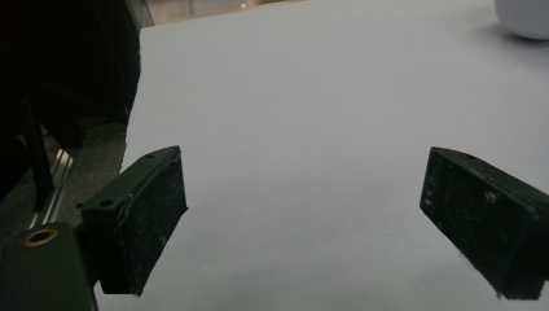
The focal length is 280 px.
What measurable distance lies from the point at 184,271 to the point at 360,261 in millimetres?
87

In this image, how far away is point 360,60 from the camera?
27.2cm

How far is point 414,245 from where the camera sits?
0.454 ft

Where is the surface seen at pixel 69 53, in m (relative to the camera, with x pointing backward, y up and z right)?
(-1.142, 0.418, -0.842)

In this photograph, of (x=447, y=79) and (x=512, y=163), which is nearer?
(x=512, y=163)

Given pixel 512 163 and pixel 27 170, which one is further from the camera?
pixel 27 170

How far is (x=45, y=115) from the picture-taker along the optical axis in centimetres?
121.8

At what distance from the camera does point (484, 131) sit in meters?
0.189

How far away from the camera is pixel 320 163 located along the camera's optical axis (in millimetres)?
182

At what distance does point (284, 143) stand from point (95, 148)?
1438 mm

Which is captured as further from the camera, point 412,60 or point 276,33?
point 276,33

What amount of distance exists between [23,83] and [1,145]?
253 millimetres

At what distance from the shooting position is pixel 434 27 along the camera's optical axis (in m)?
0.306

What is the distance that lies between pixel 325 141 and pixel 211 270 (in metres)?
0.110

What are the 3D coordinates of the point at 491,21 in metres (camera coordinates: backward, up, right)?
(-0.306, 0.147, 0.238)

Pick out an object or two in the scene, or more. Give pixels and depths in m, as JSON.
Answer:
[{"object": "box", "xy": [526, 18], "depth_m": 0.251}]

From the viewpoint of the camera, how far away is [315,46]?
11.87 inches

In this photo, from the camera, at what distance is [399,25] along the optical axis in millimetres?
320
